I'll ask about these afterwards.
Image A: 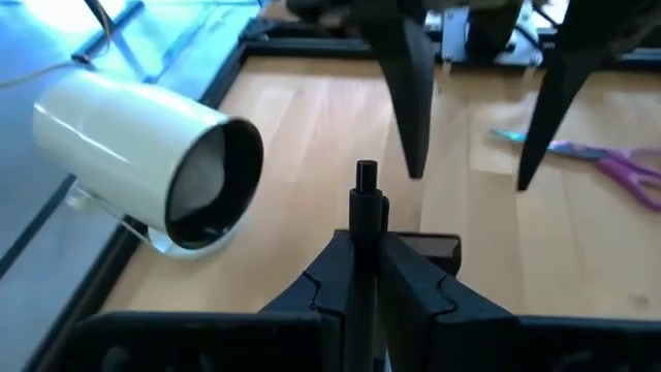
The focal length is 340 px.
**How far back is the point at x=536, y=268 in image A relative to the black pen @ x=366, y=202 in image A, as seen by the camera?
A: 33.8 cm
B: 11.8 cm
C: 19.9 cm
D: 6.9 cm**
C: 19.9 cm

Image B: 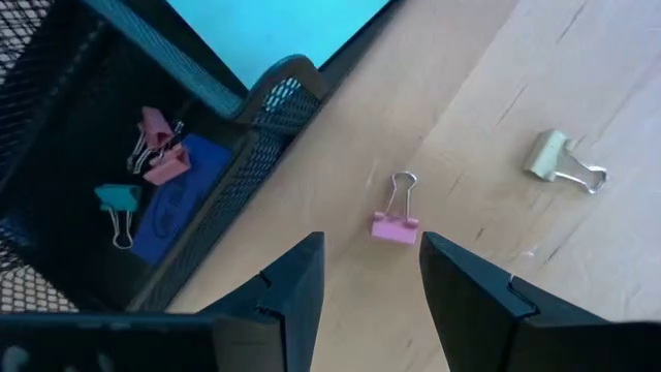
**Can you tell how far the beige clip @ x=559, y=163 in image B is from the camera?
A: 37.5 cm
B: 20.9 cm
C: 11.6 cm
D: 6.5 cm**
C: 11.6 cm

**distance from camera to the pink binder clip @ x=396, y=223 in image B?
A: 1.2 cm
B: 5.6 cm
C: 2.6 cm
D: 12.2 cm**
D: 12.2 cm

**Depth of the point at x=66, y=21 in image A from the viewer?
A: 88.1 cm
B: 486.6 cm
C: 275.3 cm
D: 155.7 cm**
C: 275.3 cm

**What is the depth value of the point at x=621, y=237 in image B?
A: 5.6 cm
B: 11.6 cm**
B: 11.6 cm

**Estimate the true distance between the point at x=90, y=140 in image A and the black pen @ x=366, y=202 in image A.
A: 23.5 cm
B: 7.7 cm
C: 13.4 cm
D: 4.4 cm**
A: 23.5 cm

